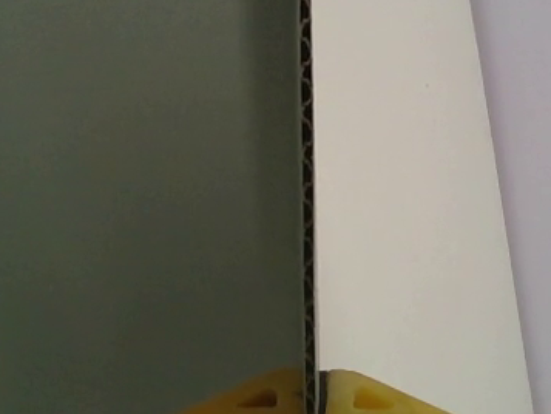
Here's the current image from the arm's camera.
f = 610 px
Prompt: Determine whether pixel (332, 269) is located at a distance greater than 70 cm from the camera. (yes/no)
Response: No.

Prompt: Distance between the plain grey corrugated-card paper box located at (113, 164) and pixel (437, 332) please
Response: 32.3 cm.

Prompt: Does pixel (60, 227) appear closer to the camera than pixel (437, 332) in this picture? (yes/no)
Response: Yes.

Prompt: What is the direct line distance between pixel (332, 269) and pixel (60, 227)?
Response: 19.0 cm.

Prompt: Tell me the distance from the viewpoint to pixel (323, 23).
Response: 31.4 cm.

